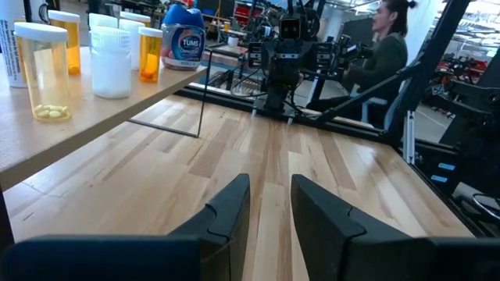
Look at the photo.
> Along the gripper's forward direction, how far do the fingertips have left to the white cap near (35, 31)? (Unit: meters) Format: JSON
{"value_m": 0.066}
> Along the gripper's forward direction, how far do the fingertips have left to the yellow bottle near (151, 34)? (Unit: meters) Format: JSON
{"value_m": 0.210}
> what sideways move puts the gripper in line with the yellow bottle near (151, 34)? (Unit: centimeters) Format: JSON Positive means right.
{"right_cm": -12.3}
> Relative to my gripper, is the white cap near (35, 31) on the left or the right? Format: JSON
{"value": "left"}
